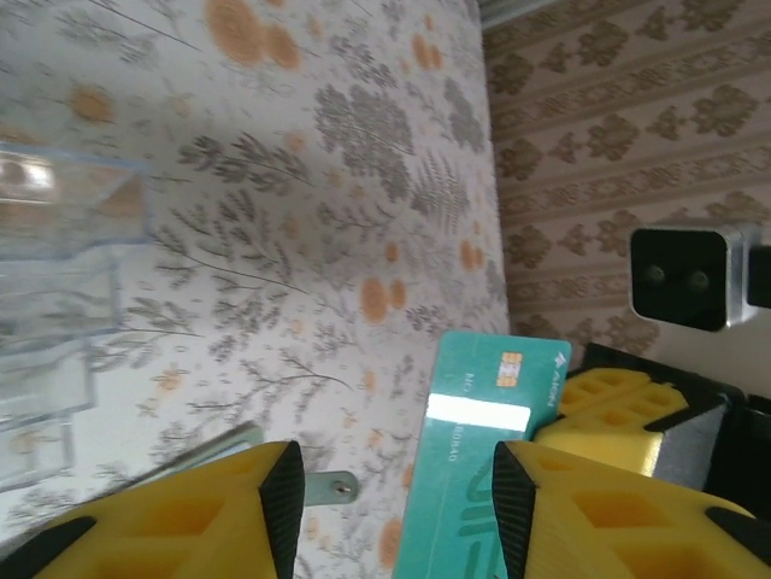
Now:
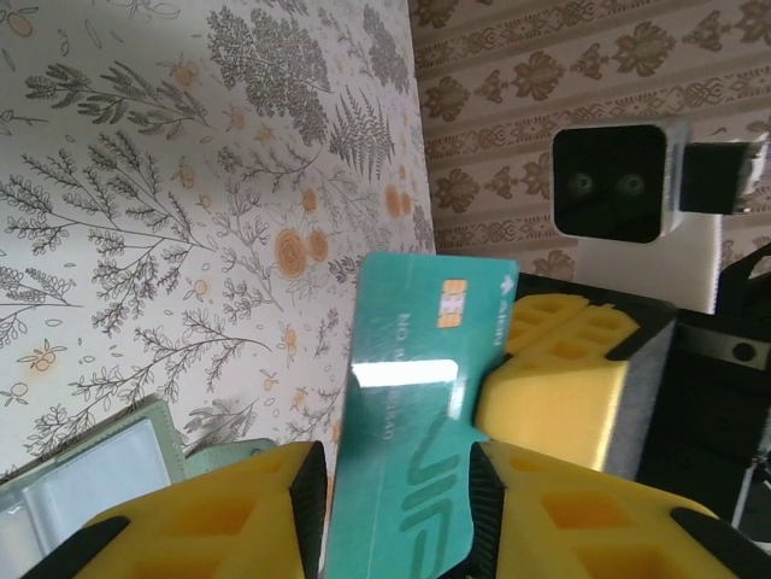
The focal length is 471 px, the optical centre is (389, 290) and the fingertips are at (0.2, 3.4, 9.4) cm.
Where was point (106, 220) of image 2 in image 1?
[226, 263]
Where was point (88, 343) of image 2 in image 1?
[204, 369]
